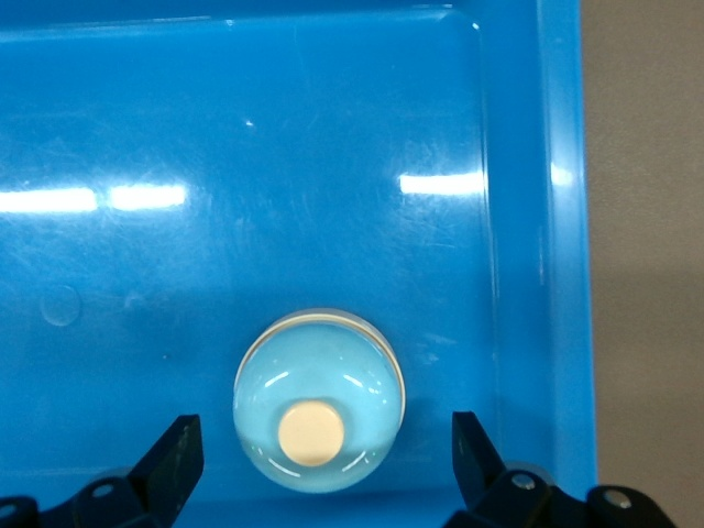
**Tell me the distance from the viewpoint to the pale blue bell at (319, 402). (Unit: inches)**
Approx. 5.1 inches

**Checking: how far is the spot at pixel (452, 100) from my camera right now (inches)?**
Approx. 6.5 inches

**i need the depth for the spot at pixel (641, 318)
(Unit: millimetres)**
Approx. 172 millimetres

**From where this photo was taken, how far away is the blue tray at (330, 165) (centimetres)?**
Approx. 16.5 centimetres

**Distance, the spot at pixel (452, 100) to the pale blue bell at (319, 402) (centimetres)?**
Approx. 12.2 centimetres

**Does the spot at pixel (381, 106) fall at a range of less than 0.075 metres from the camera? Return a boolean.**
False

